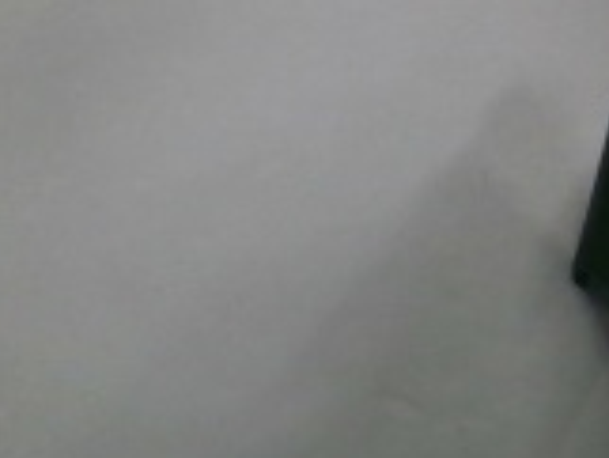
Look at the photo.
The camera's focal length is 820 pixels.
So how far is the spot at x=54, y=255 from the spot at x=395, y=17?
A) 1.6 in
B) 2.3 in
B) 2.3 in
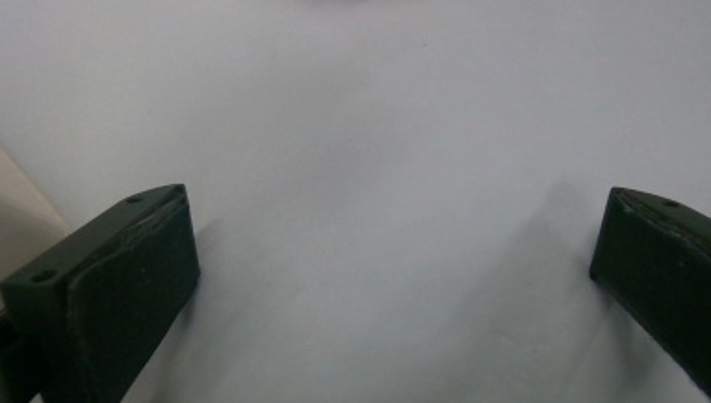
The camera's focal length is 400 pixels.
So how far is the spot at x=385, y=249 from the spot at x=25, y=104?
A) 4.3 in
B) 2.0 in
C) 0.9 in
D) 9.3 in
A) 4.3 in
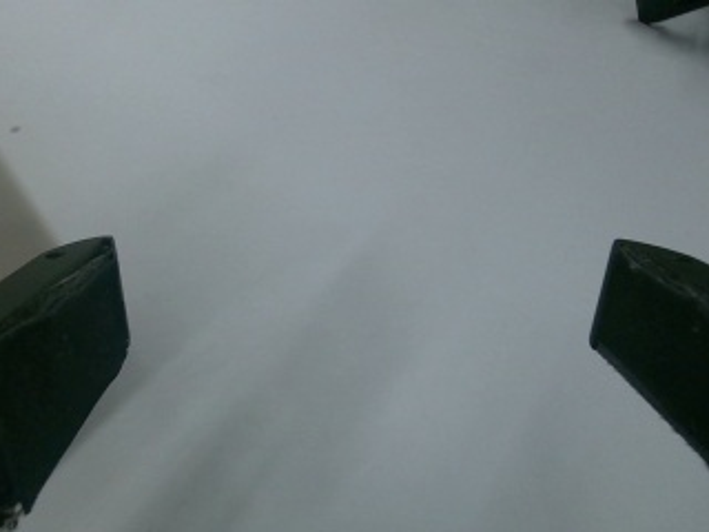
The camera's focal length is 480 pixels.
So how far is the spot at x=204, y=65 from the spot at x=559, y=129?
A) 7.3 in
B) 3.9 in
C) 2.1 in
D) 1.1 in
A) 7.3 in
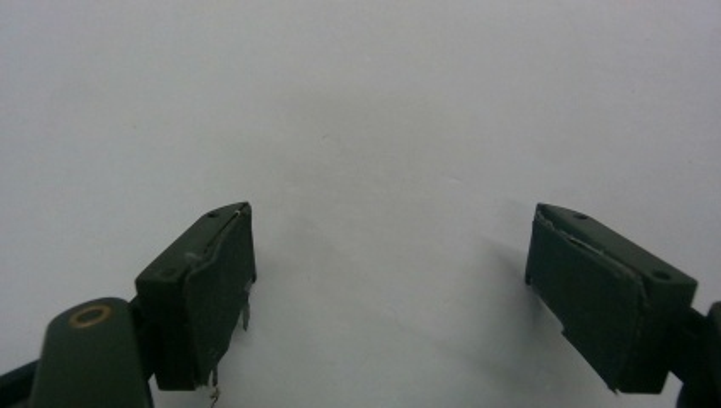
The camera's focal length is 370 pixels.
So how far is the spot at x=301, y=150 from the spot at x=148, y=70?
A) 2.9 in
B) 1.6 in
A) 2.9 in
